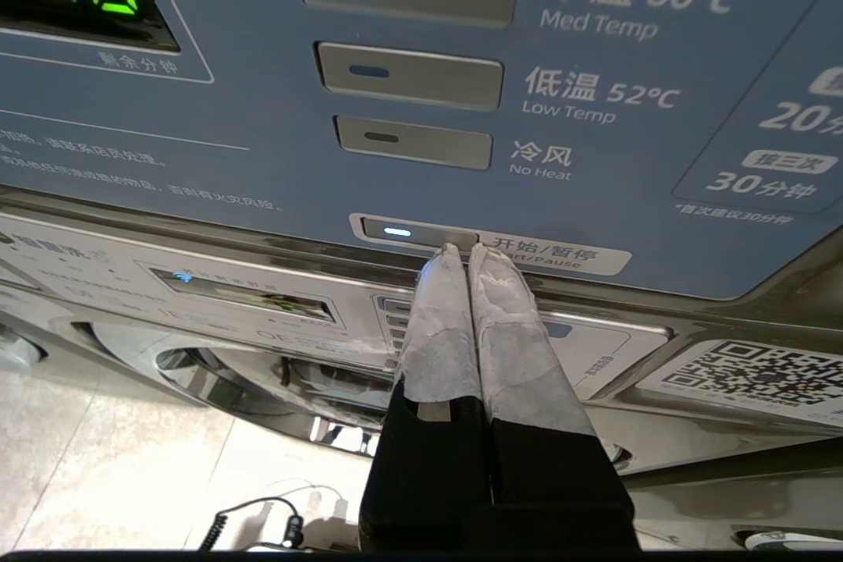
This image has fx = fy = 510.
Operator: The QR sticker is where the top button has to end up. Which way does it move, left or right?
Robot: right
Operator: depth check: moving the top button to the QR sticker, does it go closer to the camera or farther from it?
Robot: farther
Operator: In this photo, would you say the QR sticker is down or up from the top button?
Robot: down
